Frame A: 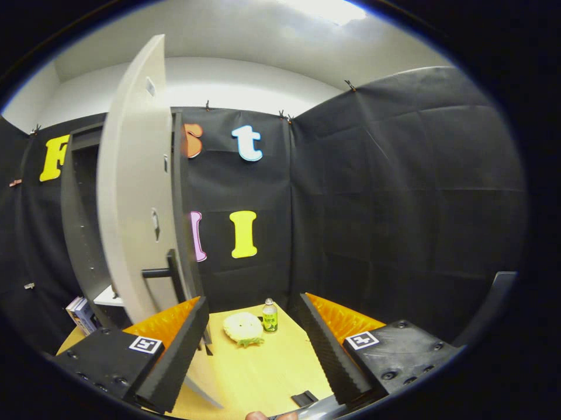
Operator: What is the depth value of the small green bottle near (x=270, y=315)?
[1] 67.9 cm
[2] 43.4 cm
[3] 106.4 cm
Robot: 1
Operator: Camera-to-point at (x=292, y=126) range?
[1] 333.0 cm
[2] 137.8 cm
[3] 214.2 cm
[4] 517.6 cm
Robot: 2
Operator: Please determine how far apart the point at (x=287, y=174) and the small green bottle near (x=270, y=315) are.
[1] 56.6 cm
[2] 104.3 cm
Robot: 2
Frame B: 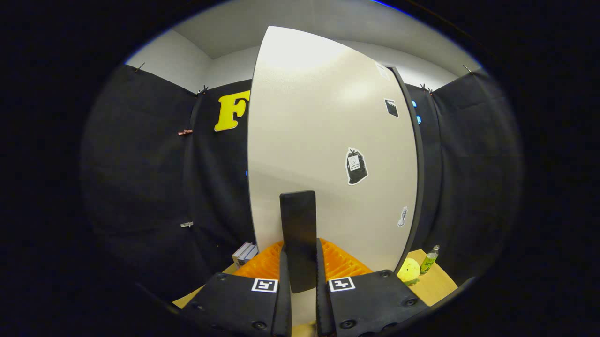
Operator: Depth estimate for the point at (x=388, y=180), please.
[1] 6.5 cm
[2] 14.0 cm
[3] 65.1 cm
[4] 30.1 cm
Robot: 2
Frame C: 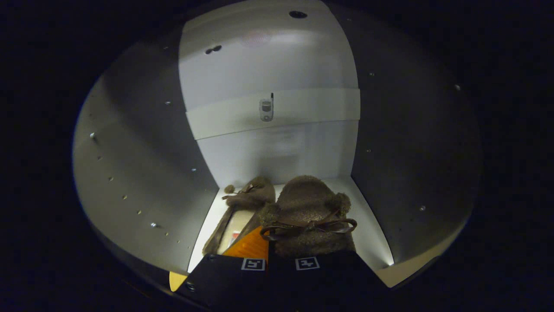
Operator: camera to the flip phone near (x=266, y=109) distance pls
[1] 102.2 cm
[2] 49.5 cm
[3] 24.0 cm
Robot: 3
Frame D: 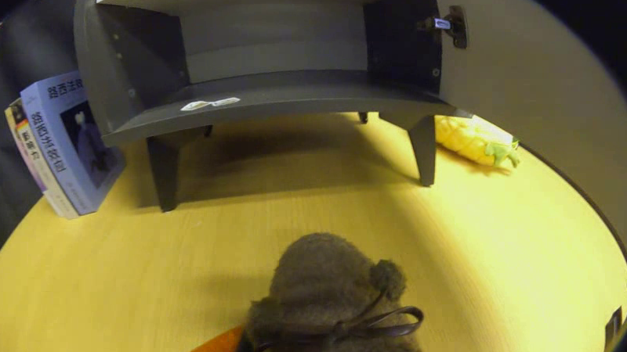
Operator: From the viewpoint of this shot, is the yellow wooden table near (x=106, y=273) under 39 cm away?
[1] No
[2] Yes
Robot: 2
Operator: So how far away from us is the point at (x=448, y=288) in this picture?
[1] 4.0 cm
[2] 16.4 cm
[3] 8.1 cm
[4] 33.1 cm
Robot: 2
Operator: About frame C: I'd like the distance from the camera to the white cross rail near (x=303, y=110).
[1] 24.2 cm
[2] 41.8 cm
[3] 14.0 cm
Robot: 1
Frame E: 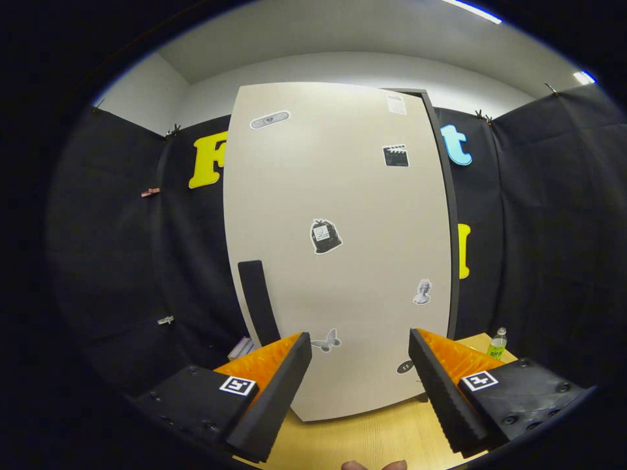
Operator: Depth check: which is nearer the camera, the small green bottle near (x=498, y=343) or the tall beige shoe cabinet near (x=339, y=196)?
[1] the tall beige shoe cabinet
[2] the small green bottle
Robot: 1
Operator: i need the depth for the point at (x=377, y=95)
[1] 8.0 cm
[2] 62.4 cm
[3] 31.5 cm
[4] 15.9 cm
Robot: 3
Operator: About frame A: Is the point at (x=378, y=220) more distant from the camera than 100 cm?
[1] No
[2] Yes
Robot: 1
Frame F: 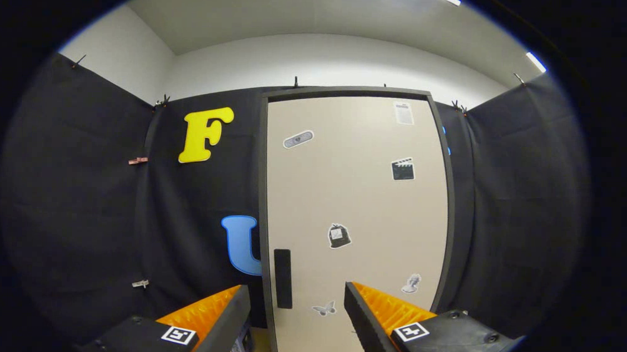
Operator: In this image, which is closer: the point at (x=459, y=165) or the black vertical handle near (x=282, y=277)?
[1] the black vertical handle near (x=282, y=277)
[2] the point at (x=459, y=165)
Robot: 1
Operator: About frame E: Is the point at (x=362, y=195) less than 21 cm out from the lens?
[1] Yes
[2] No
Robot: 2
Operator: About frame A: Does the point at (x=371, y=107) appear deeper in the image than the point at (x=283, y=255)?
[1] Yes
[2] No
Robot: 2
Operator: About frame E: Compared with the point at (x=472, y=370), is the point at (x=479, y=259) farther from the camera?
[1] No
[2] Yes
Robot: 2
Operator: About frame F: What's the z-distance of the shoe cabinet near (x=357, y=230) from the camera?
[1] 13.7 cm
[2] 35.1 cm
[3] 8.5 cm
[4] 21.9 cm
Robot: 2
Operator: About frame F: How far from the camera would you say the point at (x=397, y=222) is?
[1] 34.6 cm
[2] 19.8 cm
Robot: 1
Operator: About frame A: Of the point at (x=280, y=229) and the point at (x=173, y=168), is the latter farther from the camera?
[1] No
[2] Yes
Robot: 1
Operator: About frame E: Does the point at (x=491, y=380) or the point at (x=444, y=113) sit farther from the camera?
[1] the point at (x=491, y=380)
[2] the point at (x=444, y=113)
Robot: 2
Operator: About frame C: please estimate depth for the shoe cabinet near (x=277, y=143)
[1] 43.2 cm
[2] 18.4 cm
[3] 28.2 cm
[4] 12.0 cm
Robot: 3
